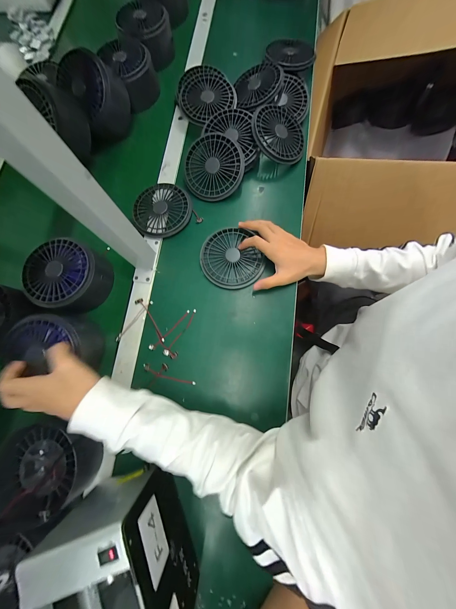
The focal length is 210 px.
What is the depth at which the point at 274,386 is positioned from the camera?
15.64 inches

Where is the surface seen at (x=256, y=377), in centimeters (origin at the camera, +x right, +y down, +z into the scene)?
(5.5, 14.0, 40.4)

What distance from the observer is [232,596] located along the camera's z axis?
0.337 metres

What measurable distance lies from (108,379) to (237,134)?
0.542m

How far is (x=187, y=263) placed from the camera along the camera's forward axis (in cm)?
45.8

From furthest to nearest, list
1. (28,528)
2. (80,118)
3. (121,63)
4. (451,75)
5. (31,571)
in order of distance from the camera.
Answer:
1. (451,75)
2. (121,63)
3. (80,118)
4. (28,528)
5. (31,571)

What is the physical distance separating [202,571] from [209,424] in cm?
28.6

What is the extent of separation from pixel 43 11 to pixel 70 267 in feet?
2.879

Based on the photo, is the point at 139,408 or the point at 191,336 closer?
the point at 139,408

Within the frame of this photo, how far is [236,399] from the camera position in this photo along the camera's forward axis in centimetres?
39.0

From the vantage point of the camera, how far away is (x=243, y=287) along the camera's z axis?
0.428m

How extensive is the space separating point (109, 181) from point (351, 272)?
672 millimetres

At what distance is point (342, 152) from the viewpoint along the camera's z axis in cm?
81.8

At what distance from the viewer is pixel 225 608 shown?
1.076 ft

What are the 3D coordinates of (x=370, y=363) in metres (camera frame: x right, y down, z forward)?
(0.191, 0.078, 0.281)

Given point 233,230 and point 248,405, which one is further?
point 233,230

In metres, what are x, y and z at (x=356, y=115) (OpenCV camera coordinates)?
(0.487, -0.715, 0.794)

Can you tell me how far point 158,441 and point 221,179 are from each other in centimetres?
49.3

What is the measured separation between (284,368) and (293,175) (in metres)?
0.444

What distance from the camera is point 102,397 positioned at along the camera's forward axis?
281mm

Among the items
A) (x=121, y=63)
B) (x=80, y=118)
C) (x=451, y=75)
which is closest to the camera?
(x=80, y=118)

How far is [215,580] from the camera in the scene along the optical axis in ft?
1.152

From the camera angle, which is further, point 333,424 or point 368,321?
point 368,321
